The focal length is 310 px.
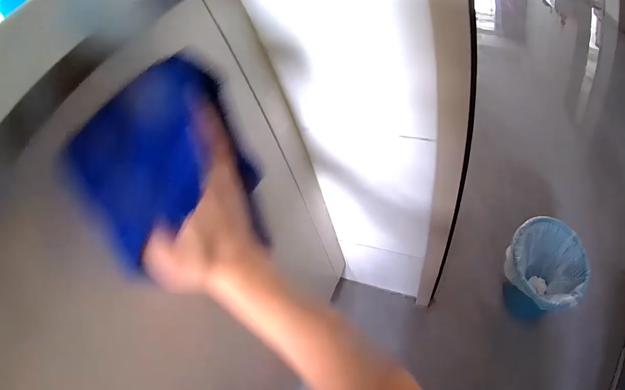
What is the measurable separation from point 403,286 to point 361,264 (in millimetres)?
127

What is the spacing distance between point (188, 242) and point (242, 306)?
7.2cm

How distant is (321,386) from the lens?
10.02 inches

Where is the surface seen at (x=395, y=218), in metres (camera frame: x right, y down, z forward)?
(0.138, 0.036, 0.503)

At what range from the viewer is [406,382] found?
25.1 cm

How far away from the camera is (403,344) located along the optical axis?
69.9 centimetres

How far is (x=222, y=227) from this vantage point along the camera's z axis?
0.244 meters

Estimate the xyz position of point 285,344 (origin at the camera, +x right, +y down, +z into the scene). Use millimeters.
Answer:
(-20, 129, 249)

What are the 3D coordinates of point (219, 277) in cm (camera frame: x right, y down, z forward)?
(-7.5, 6.7, 23.9)

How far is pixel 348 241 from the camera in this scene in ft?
2.060

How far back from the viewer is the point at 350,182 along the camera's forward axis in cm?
48.7

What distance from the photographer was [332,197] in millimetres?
525

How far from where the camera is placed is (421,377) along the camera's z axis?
0.647 m

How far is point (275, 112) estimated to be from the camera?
36.7 cm
